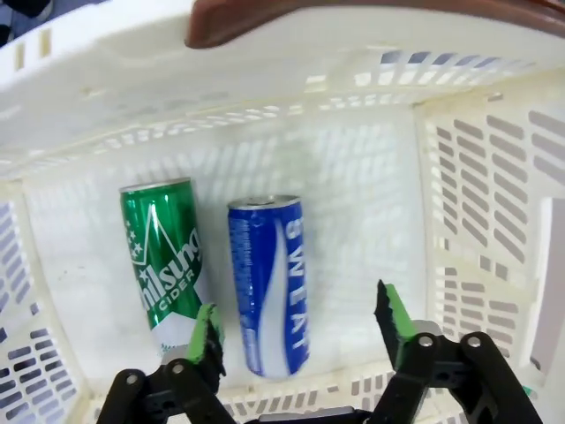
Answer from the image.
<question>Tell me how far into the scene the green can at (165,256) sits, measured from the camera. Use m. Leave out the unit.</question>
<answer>0.20</answer>
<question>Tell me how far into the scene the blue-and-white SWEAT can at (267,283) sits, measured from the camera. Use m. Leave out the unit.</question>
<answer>0.20</answer>
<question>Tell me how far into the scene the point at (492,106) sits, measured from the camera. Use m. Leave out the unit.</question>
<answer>0.15</answer>
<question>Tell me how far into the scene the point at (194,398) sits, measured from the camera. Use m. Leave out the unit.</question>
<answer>0.09</answer>
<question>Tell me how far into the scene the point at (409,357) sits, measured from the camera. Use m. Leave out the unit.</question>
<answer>0.10</answer>
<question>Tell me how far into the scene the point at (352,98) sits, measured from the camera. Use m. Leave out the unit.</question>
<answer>0.19</answer>
